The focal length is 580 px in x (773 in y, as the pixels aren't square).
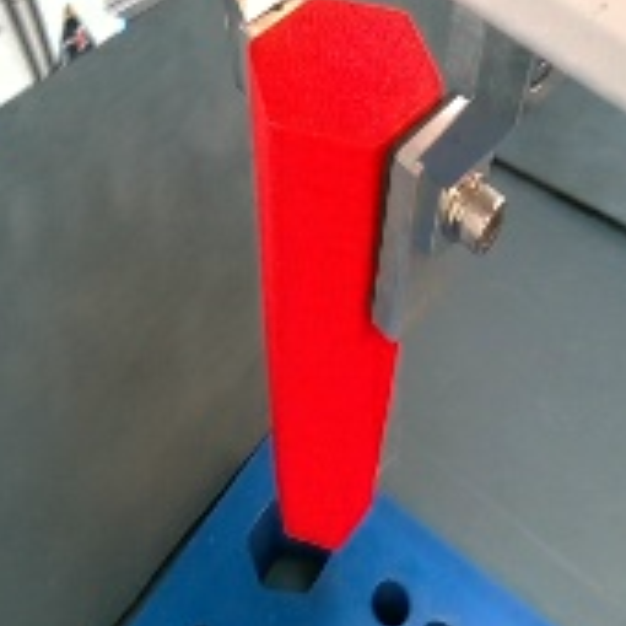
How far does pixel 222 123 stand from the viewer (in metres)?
0.381

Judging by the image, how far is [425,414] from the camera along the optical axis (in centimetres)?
39.4

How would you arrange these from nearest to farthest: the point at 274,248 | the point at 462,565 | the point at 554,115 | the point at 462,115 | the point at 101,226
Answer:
the point at 462,115 < the point at 274,248 < the point at 462,565 < the point at 101,226 < the point at 554,115

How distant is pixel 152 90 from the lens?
354mm

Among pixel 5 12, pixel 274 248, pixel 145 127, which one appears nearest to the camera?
pixel 274 248

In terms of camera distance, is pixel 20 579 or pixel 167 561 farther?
pixel 167 561

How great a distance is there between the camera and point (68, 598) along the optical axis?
296 millimetres

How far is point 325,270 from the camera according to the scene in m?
0.140

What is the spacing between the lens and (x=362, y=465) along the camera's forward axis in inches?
7.42

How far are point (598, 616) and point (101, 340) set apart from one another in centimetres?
30.2

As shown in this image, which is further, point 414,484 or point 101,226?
point 414,484

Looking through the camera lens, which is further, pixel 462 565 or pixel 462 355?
pixel 462 355

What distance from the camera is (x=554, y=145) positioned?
1.714 feet

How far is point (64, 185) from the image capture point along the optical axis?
1.043 ft

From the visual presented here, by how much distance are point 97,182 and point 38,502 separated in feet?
0.447

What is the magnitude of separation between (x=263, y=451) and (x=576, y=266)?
0.300 metres

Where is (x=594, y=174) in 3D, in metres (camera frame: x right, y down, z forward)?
(0.243, -0.089, 0.505)

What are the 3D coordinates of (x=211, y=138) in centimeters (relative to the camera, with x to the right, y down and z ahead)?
(-6.5, -8.4, 37.4)

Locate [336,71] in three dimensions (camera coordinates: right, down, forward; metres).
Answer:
(0.005, -0.039, 0.126)

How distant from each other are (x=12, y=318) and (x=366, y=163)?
24.3 cm

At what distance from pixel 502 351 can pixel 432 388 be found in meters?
0.061

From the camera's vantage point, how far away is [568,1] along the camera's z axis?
7.2 cm

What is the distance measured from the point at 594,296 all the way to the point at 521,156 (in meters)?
0.131
